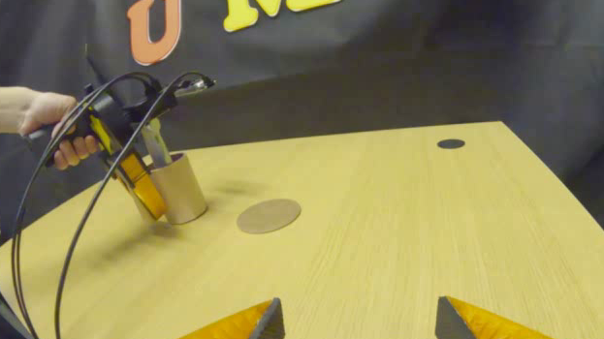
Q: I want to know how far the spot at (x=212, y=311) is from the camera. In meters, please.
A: 0.264 m
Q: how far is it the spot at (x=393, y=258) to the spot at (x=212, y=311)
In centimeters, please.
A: 18.8 cm
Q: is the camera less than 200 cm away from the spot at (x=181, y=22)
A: yes
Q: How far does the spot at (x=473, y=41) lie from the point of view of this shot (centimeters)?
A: 52.2 cm
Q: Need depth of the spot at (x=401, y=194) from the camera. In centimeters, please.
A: 40.4 cm
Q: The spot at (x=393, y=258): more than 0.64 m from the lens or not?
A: no
